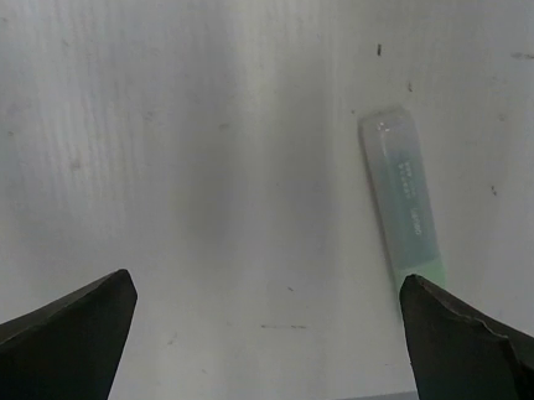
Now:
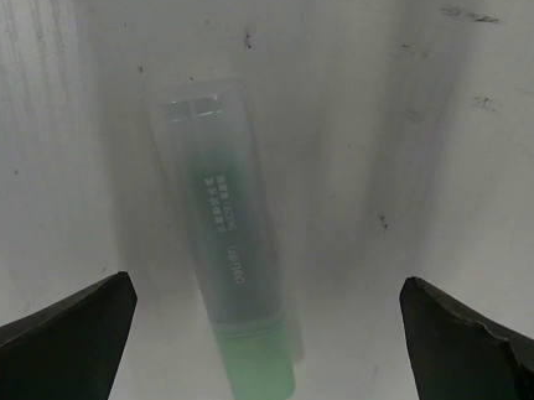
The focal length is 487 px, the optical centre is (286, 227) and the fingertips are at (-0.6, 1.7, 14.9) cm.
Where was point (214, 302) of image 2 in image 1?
[401, 252]
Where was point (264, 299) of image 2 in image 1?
[431, 246]
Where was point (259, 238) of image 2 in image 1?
[426, 204]
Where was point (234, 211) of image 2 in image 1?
[414, 184]
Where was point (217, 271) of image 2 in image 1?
[403, 229]
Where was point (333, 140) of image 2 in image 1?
[460, 139]
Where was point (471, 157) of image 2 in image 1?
out of view
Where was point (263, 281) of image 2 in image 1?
[430, 234]
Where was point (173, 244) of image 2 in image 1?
[370, 219]
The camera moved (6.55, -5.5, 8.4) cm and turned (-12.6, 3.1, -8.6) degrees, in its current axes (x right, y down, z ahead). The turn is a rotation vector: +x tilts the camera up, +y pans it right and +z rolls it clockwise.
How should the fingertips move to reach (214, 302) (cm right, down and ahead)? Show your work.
Match in image 1: (401, 252)
Lens distortion: small
Without the rotation = (401, 252) rotated by (12.6, -3.1, 8.6) degrees = (377, 160)
Disparity in x = 377 - 214 = 163 px
Pixels from centre = 377 - 286 = 91 px
Depth = (focal length · move right - pixels from centre · move ahead) / disparity = (487 · 6.55 - 91 · 8.4) / 163 = (3189.85 - 764.4) / 163 = 2425.45 / 163 = 14.9 cm
Right of the camera = (x - centre x) · depth / focal length = (214 - 286) · 14.9 / 487 = -2.2 cm
Down from the camera = (y - centre y) · depth / focal length = (302 - 227) · 14.9 / 487 = 2.3 cm
From the fingertips = (right, down, depth) - fingertips = (-2.2, 2.3, 14.9) - (-0.6, 1.7, 14.9) = (-1.6, 0.6, 0.0) cm
Would the fingertips close on that exact spot? yes
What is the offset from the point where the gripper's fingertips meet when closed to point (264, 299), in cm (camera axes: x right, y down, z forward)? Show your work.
Match in image 1: (431, 246)
Lens distortion: small
Without the rotation = (431, 246) rotated by (12.6, -3.1, 8.6) degrees = (408, 158)
Disparity in x = 408 - 264 = 144 px
Pixels from centre = 408 - 286 = 122 px
Depth = (focal length · move right - pixels from centre · move ahead) / disparity = (487 · 6.55 - 122 · 8.4) / 144 = (3189.85 - 1024.8) / 144 = 2165.05 / 144 = 15.0 cm
Right of the camera = (x - centre x) · depth / focal length = (264 - 286) · 15.0 / 487 = -0.7 cm
Down from the camera = (y - centre y) · depth / focal length = (299 - 227) · 15.0 / 487 = 2.2 cm
From the fingertips = (right, down, depth) - fingertips = (-0.7, 2.2, 15.0) - (-0.6, 1.7, 14.9) = (-0.1, 0.5, 0.1) cm
Would the fingertips close on that exact spot? yes
